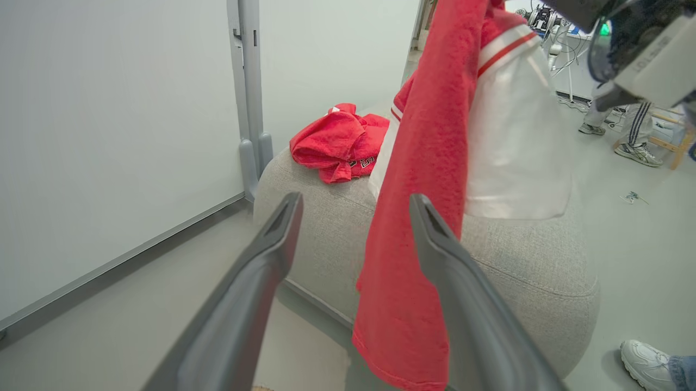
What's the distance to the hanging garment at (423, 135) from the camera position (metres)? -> 0.177 m
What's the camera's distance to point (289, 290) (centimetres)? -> 60.8 cm
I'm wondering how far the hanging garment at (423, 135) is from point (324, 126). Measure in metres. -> 0.240 m
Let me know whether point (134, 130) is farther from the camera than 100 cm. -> nope
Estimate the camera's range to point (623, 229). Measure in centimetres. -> 104.5 cm
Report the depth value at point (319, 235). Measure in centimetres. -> 41.0 cm
